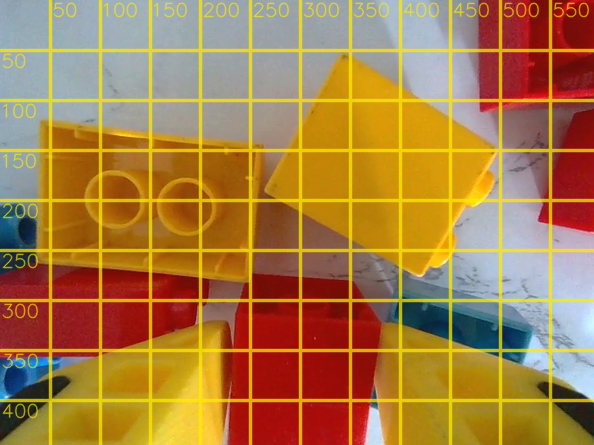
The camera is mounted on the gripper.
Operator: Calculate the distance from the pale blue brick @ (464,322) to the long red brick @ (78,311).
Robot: approx. 9.3 cm
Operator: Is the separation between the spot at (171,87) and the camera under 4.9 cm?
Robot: no
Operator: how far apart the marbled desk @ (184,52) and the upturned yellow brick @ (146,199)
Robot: approx. 4.4 cm
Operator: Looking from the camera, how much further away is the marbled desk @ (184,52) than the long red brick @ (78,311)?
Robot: approx. 2.2 cm
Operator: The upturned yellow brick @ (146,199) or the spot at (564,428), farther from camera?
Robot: the upturned yellow brick @ (146,199)
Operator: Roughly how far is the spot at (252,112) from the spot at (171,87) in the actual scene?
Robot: approx. 2.3 cm
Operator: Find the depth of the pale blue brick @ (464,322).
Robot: approx. 9.9 cm
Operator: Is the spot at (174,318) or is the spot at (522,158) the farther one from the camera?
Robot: the spot at (522,158)
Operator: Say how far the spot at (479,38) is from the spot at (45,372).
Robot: approx. 14.9 cm
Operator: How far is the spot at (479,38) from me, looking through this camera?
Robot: approx. 10.2 cm
